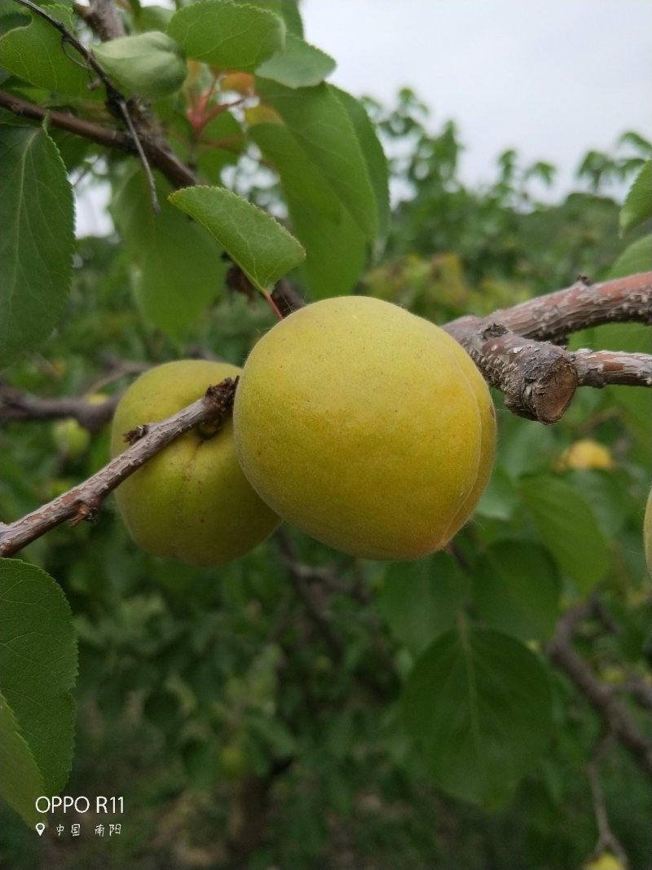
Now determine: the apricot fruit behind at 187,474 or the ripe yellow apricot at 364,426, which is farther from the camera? apricot fruit behind
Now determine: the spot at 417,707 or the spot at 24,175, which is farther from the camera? spot at 417,707
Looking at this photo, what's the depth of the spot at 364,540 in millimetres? 200
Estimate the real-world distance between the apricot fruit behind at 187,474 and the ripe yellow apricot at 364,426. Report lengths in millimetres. 51
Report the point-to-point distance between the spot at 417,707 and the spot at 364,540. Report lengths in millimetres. 120
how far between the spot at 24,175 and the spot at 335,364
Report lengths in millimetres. 99
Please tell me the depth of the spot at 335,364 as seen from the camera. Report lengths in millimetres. 195
